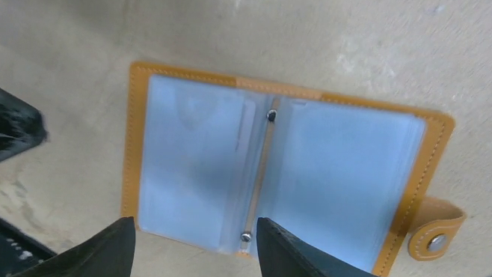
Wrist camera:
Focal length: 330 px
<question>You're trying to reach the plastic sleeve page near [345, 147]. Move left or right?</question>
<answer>Right</answer>
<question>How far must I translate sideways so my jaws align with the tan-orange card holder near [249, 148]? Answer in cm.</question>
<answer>Right: 2.9 cm</answer>
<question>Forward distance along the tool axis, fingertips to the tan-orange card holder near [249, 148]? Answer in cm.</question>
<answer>4.4 cm</answer>
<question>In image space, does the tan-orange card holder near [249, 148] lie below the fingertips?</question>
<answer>No</answer>
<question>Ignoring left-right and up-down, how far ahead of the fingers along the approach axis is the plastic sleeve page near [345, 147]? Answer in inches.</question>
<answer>1.3 in</answer>
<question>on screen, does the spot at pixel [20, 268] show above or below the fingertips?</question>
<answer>Below</answer>
